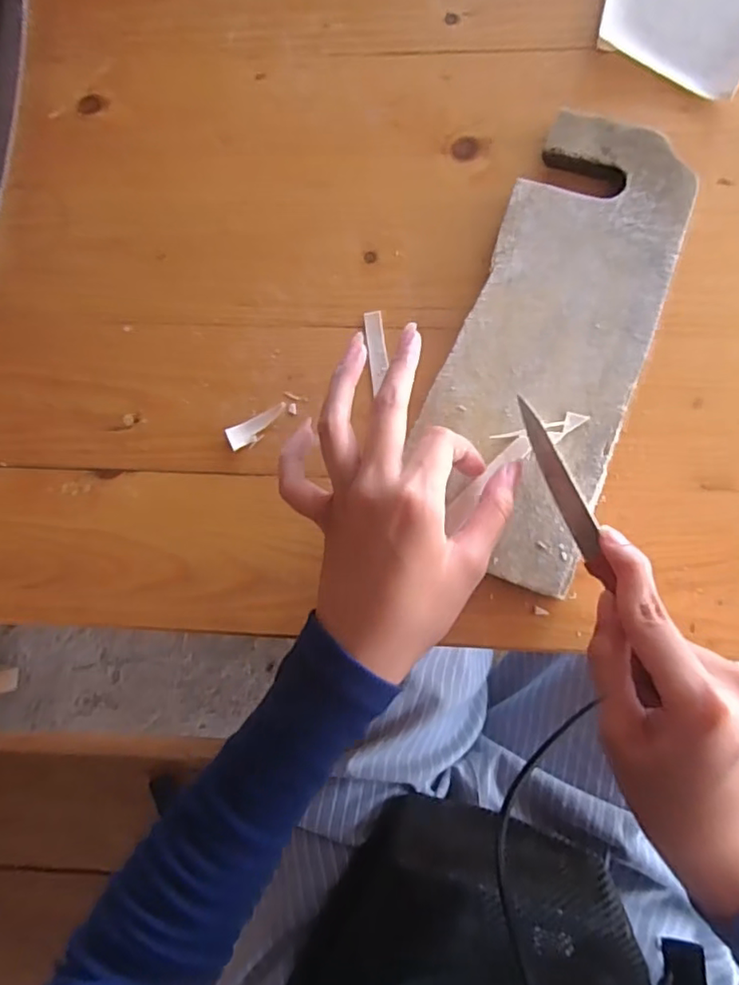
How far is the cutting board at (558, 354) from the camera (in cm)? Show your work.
Edges: (646, 127), (491, 575)
True span ≈ 26.2 cm
Span in pixels = √((646 - 491)² + (575 - 127)²) = 474 px
Focal length ≈ 580 px
Depth = focal length · true span / span in pixels = 580 · 26.2 / 474 = 32.1 cm
